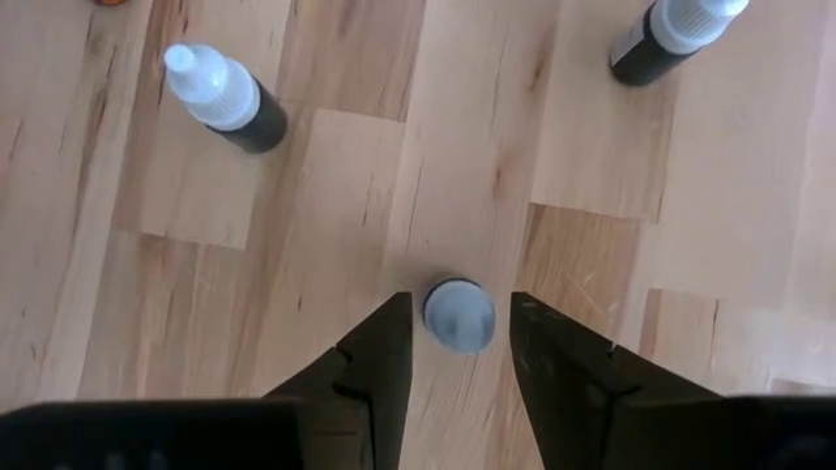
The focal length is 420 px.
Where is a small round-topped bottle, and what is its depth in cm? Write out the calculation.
Pixel: (459, 316)
Opposite edges: (433, 287), (489, 343)
Size in pixels = sqrt((489 - 433)^2 + (343 - 287)^2) = 79 px
True size ≈ 2.0 cm
Distance from the camera = focal length * true size / size in pixels = 420 * 2.0 / 79 = 10.6 cm
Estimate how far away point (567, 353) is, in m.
0.071
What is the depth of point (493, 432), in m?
0.135
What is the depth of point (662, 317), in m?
0.138
